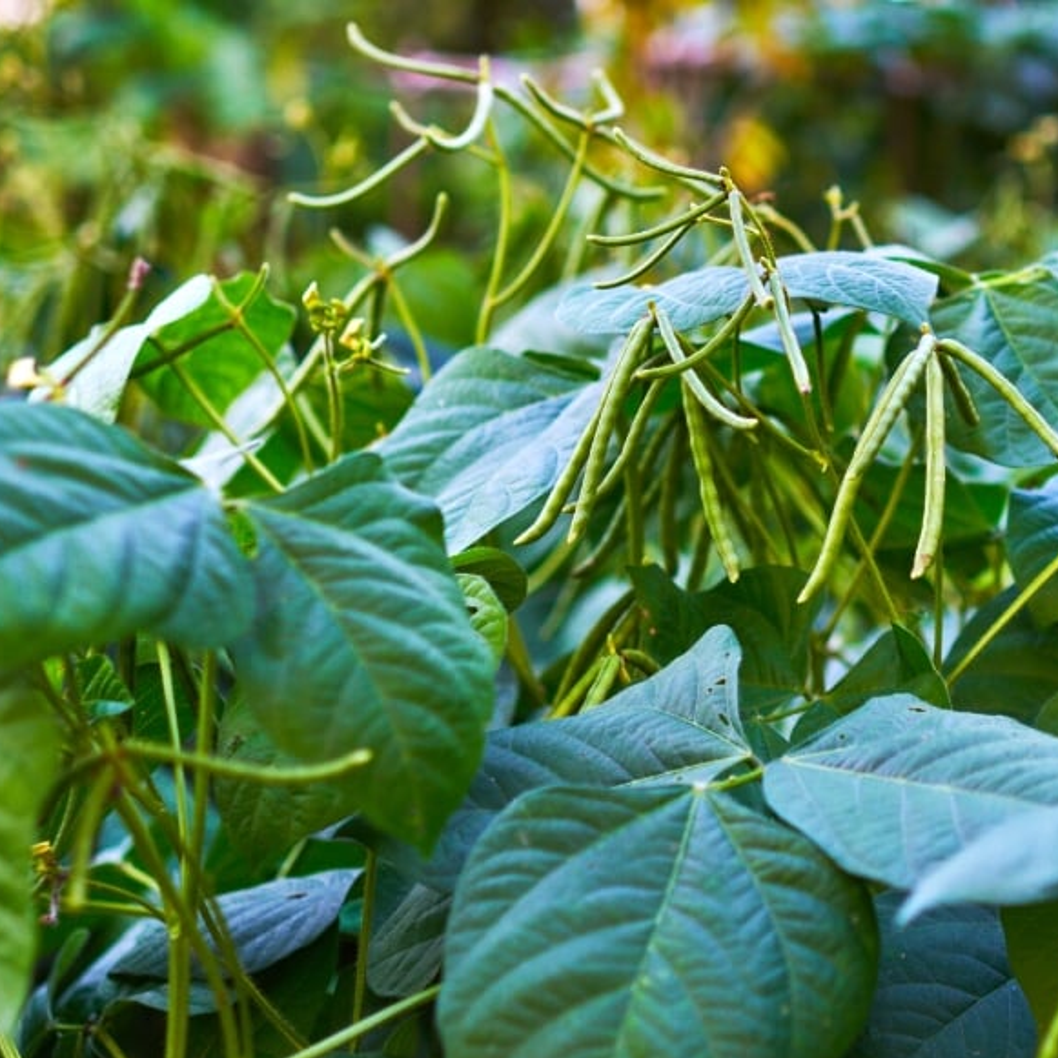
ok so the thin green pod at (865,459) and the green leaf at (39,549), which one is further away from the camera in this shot thin green pod
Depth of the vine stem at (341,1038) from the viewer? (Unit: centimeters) 52.0
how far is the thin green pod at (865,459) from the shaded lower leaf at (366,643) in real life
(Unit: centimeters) 14.9
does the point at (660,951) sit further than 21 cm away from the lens Yes.
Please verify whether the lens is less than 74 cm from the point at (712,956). Yes.
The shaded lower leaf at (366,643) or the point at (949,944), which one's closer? shaded lower leaf at (366,643)
